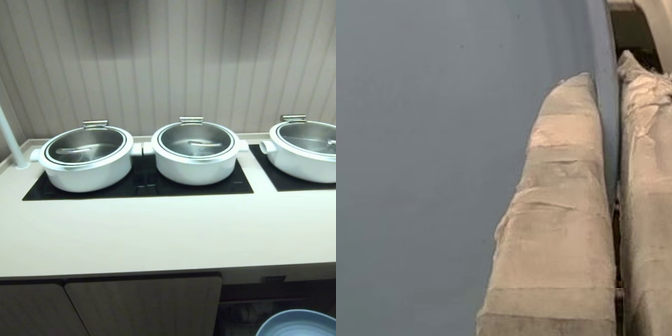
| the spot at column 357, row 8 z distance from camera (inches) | 6.6 |
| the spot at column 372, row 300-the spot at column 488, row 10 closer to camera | spot at column 488, row 10 |
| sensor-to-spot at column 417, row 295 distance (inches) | 7.3 |
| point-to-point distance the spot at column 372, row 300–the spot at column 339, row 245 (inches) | 0.7 |
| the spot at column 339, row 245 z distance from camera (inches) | 7.6 |
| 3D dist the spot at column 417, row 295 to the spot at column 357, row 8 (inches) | 3.0 |
